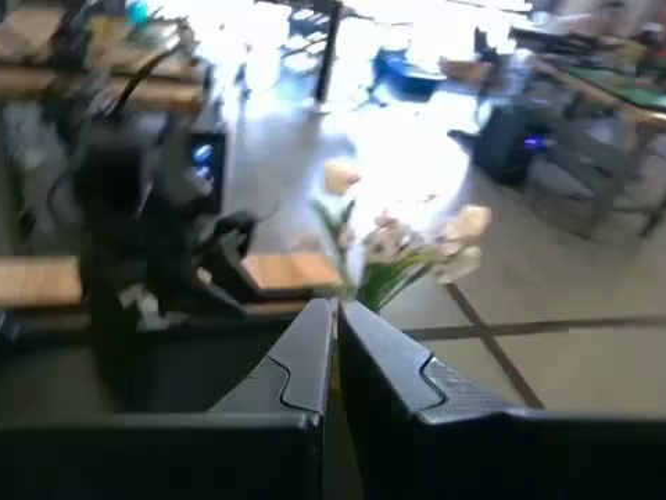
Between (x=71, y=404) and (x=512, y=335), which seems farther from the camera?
(x=512, y=335)

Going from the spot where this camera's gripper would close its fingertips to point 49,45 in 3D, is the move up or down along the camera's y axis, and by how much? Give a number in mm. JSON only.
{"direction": "up", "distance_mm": 735}

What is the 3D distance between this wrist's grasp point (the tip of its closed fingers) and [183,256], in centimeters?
33.5

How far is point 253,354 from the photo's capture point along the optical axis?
68.7 cm

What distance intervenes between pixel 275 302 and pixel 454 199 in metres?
2.579

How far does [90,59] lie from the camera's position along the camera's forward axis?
1.546m

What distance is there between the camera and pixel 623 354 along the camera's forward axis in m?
2.205

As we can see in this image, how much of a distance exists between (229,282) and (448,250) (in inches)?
10.45

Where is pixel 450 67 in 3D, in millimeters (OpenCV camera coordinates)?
(1278, -2005, 5028)

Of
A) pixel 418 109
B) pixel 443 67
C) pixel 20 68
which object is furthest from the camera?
pixel 443 67

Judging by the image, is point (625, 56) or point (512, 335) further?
point (625, 56)

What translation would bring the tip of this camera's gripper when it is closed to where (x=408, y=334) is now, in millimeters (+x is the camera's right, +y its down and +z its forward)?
(326, 352, 1915)

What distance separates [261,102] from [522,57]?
7.102 ft

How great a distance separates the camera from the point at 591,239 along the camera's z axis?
305.8 cm

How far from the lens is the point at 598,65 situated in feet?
10.617

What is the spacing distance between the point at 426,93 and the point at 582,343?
3385 millimetres

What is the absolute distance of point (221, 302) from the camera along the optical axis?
1.394ft

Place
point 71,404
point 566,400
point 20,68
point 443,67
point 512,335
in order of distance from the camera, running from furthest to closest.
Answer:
point 443,67, point 512,335, point 566,400, point 20,68, point 71,404

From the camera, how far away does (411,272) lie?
0.578m

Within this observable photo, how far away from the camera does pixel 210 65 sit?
171.5 cm

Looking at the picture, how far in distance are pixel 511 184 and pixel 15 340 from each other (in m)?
3.492

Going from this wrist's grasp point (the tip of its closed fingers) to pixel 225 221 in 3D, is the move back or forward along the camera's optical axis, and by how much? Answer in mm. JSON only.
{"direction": "forward", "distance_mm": 354}

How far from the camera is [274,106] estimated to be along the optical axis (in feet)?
12.827

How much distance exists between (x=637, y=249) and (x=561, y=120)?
992 millimetres

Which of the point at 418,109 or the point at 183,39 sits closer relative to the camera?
the point at 183,39

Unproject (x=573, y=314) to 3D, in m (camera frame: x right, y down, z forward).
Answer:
(1.213, 0.326, 2.371)

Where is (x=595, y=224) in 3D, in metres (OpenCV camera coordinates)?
(1.709, -0.168, 3.059)
